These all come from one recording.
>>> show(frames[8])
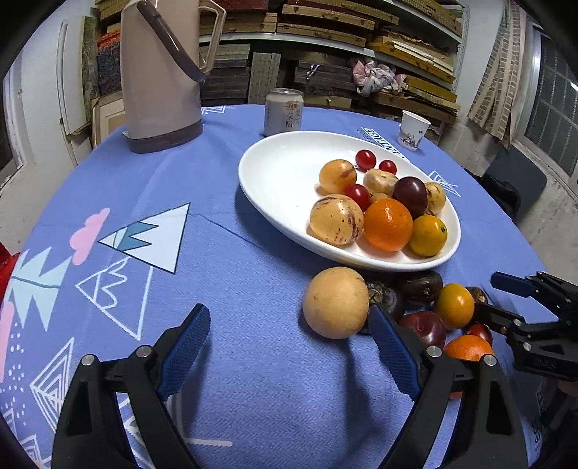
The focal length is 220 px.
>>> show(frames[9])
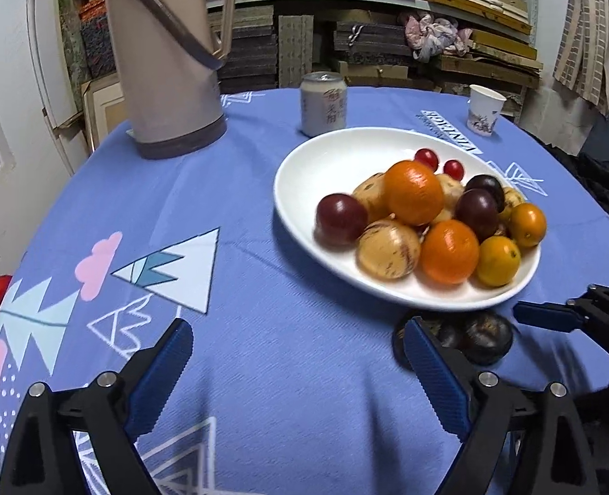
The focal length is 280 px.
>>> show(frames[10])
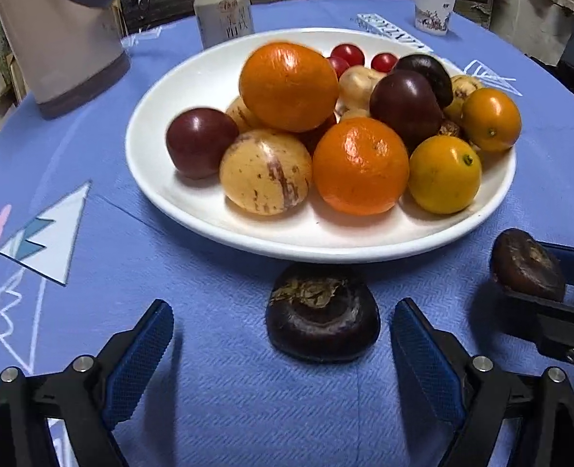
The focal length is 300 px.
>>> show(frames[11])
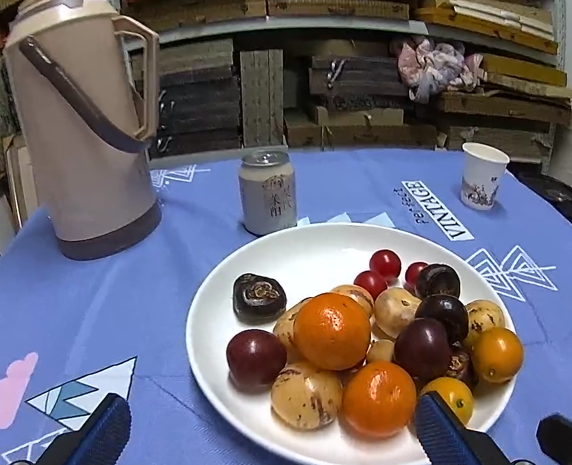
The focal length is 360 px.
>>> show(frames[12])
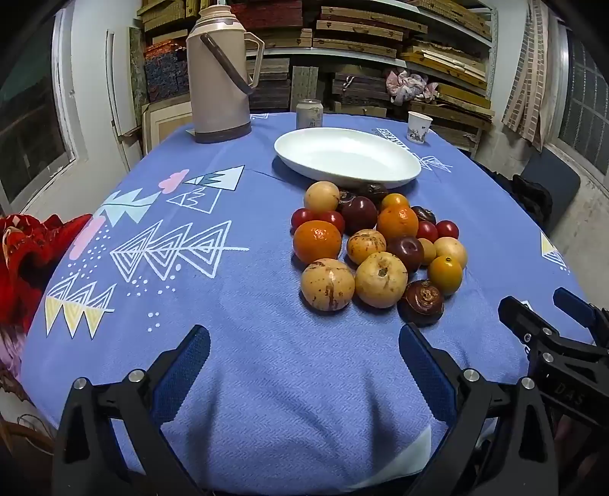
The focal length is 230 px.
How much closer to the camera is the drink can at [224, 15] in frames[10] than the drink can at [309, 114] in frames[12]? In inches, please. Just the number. 8.5
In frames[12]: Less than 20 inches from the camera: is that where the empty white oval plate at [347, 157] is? Yep.
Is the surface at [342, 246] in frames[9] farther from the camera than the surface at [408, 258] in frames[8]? Yep.
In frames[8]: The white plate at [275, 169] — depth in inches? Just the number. 10.0
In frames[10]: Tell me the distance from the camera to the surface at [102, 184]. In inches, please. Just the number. 7.5
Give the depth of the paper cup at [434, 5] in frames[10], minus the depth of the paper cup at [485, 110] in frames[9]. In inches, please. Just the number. -3.5
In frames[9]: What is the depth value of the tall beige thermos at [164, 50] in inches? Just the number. 10.3
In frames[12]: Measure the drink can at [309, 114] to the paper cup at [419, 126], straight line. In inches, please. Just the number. 12.2
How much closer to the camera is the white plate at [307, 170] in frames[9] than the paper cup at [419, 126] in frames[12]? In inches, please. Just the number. 9.2
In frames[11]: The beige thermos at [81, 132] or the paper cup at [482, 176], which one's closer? beige thermos
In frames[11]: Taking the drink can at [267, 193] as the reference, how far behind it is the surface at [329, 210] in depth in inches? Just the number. 3.1
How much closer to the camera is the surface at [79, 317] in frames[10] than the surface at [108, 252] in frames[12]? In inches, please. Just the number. 3.8
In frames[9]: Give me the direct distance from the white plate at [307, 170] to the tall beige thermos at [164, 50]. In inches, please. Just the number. 9.8
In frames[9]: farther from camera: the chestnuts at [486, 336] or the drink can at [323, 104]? drink can
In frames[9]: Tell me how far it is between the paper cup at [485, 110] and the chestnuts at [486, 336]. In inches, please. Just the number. 16.9
